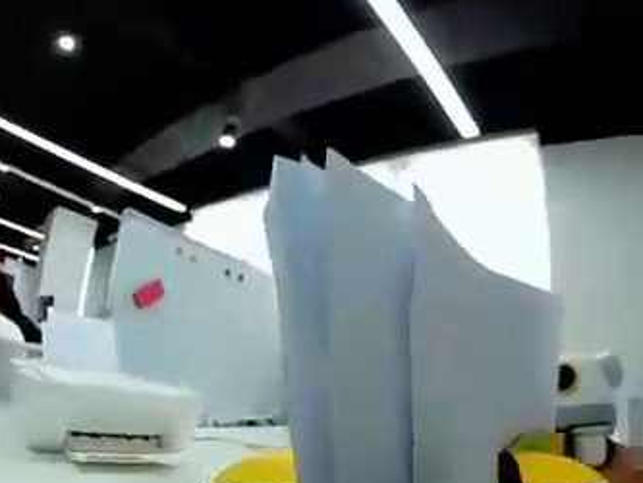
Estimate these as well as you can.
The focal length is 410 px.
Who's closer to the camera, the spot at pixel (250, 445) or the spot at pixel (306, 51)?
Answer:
spot at pixel (250, 445)
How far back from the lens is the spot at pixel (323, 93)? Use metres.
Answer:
2.95
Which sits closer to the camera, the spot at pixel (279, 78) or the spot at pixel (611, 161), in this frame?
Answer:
spot at pixel (611, 161)
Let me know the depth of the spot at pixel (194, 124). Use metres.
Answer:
3.43
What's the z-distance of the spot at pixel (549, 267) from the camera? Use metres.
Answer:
2.32
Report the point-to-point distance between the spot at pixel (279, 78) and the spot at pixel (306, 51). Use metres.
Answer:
0.34
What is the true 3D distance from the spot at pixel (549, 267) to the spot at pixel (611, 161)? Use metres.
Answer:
0.89
